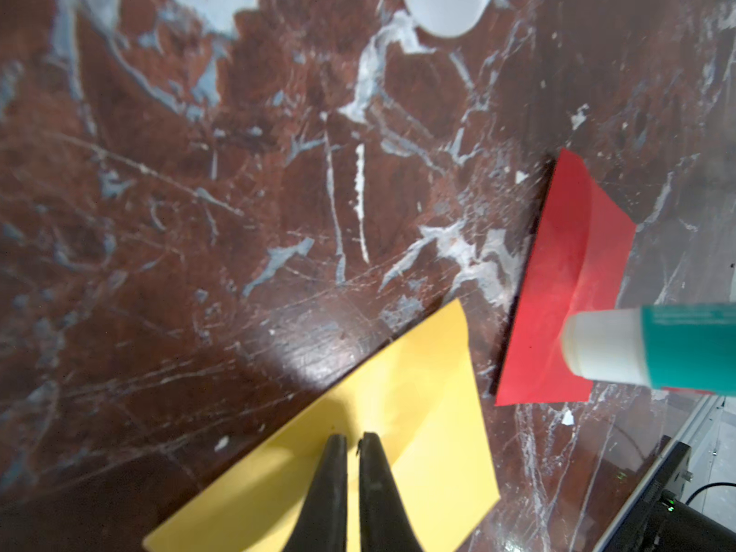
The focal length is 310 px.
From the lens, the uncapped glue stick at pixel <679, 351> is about 86 mm away.
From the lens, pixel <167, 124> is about 62 mm away.
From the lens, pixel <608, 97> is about 164 mm away.
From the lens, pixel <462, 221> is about 117 mm away.
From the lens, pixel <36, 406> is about 57 mm away.
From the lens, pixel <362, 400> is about 101 mm away.
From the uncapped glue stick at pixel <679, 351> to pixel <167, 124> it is 136 mm.
